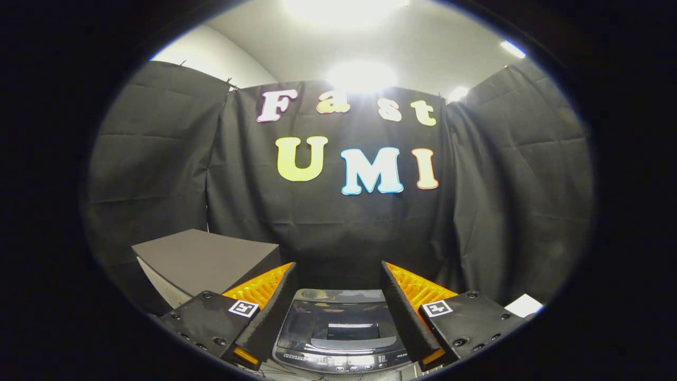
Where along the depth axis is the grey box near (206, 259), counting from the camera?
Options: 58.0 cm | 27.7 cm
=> 27.7 cm
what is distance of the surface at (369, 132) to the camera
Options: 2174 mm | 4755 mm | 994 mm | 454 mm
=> 994 mm
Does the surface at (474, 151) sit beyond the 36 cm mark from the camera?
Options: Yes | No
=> Yes
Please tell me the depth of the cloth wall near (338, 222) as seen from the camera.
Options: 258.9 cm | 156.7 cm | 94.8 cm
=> 94.8 cm
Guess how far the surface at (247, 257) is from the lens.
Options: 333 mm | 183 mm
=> 333 mm
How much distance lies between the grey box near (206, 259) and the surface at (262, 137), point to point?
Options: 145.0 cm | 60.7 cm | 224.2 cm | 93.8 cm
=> 93.8 cm
